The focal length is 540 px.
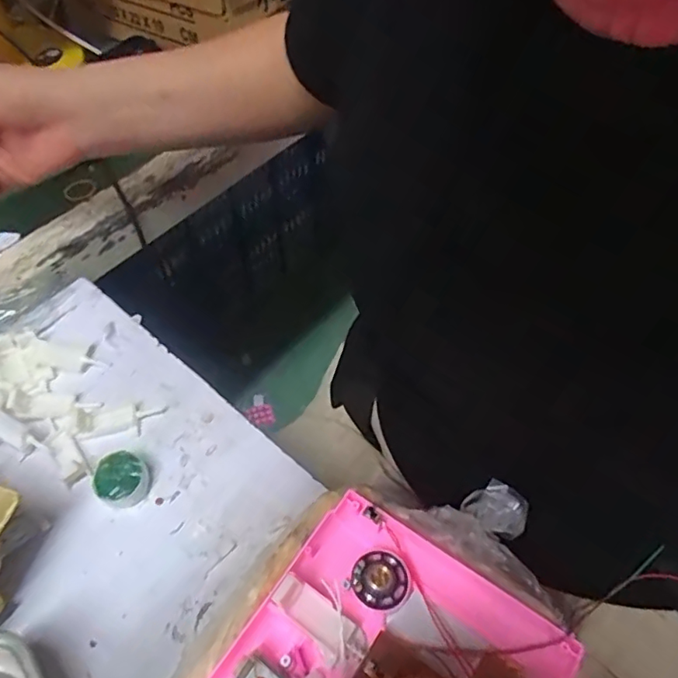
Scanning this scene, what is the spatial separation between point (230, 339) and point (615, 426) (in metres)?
0.869

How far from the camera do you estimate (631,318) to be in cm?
41.5

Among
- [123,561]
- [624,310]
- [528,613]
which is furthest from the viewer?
[624,310]

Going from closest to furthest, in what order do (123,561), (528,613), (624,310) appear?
(528,613), (123,561), (624,310)

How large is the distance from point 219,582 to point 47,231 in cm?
33.9

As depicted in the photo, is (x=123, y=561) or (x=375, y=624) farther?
(x=123, y=561)

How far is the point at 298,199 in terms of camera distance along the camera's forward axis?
4.001 feet

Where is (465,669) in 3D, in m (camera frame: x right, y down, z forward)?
(0.059, 0.157, 0.254)

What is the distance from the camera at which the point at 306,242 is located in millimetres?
1246

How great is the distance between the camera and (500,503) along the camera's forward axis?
30.9 centimetres

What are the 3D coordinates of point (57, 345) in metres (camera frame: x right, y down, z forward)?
(-0.218, 0.005, 0.400)

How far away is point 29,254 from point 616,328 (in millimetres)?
479

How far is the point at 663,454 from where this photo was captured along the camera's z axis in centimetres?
37.2

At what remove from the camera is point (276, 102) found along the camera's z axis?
44.5 centimetres

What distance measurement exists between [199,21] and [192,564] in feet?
1.851

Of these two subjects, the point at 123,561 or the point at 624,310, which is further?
the point at 624,310

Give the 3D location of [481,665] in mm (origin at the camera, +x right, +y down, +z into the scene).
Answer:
(67, 156, 256)

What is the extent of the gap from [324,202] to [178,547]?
1044 mm

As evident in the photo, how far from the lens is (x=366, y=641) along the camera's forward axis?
0.263 m

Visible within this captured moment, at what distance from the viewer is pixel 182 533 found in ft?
1.061

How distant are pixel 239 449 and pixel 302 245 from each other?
3.059 feet

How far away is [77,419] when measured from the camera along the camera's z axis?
1.198 ft

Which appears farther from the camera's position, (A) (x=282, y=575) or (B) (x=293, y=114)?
(B) (x=293, y=114)
